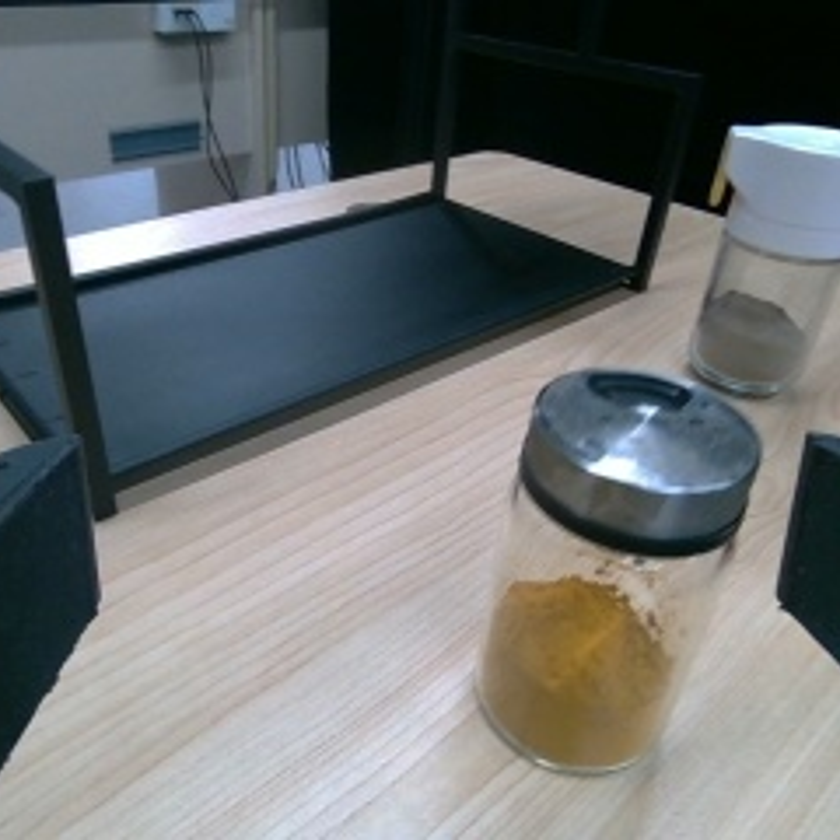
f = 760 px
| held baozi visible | no |
